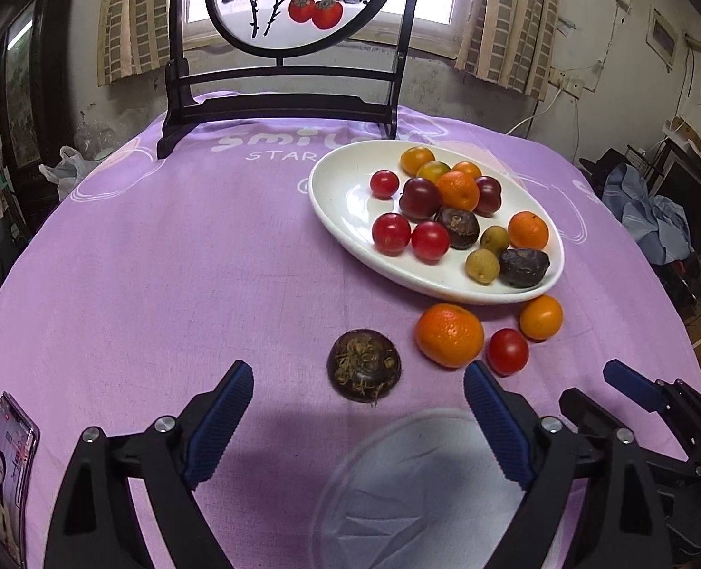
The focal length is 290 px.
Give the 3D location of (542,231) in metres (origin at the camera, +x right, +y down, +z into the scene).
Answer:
(0.186, -0.053, 0.236)

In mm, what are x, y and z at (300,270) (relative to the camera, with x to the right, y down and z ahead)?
(-38, -11, 218)

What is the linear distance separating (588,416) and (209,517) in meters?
0.21

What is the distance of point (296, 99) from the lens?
0.37m

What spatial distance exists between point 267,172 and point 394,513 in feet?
1.08

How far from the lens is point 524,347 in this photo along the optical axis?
167 mm

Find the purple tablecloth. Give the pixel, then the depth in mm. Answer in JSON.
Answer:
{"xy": [148, 259], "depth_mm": 209}

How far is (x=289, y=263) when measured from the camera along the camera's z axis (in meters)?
0.22

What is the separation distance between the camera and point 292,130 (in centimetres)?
39.0

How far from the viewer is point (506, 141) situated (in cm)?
46.2

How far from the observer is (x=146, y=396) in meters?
0.14

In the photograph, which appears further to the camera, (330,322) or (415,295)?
(415,295)

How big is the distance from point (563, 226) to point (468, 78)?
0.84 m

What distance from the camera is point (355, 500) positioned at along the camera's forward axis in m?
0.12

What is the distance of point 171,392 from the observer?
14.6cm

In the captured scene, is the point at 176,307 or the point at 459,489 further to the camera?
the point at 176,307

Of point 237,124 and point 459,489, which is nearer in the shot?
point 459,489

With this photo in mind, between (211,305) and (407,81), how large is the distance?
3.359 ft
